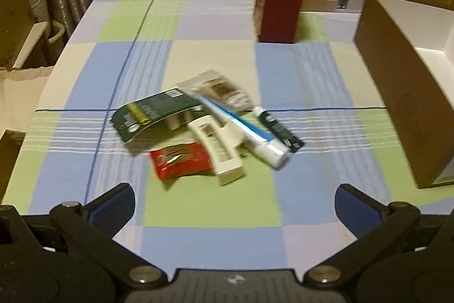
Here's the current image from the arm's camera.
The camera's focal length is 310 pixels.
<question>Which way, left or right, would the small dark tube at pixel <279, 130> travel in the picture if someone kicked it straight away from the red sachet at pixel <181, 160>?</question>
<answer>Right</answer>
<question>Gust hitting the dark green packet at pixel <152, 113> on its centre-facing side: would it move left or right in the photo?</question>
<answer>Left</answer>
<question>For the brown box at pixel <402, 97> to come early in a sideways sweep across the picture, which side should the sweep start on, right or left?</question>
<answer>Right</answer>
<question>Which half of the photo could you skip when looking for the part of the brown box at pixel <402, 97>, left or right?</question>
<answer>Left</answer>
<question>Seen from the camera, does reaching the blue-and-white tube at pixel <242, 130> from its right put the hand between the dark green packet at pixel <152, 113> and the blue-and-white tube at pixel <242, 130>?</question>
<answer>No</answer>
